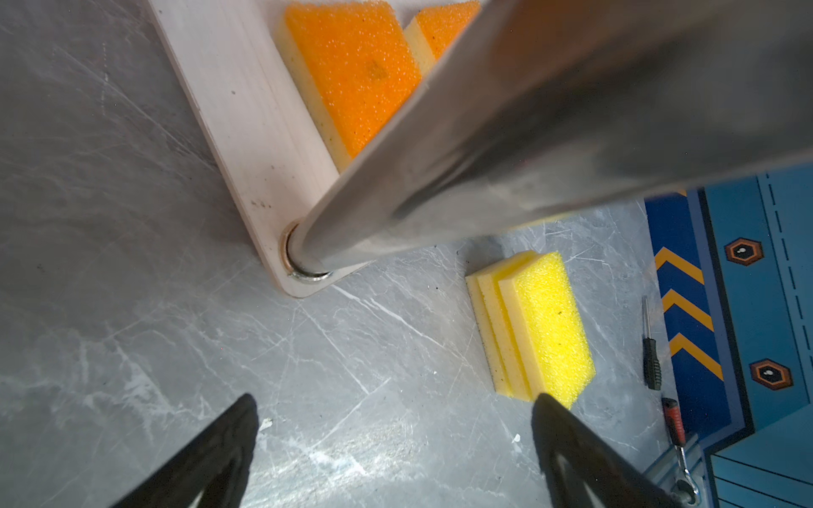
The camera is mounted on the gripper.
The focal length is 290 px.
With respect to the gripper, is the yellow sponge @ (537, 293) located on the left or on the right? Tell me briefly.
It's right for the yellow sponge @ (537, 293).

How far back from the lens is the yellow sponge @ (537, 293) in mm? Tell me briefly.
About 244 mm from the camera.

